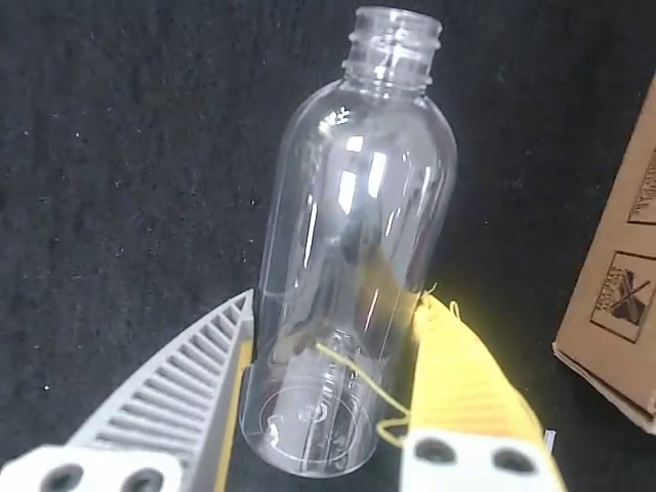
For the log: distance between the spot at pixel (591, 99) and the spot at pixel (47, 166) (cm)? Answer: around 17.8 cm
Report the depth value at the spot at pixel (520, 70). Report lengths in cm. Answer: around 15.1 cm
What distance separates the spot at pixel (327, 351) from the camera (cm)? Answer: around 11.3 cm
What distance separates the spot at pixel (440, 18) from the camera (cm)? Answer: around 14.9 cm
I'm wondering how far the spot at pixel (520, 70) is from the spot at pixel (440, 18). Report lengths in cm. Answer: around 3.0 cm
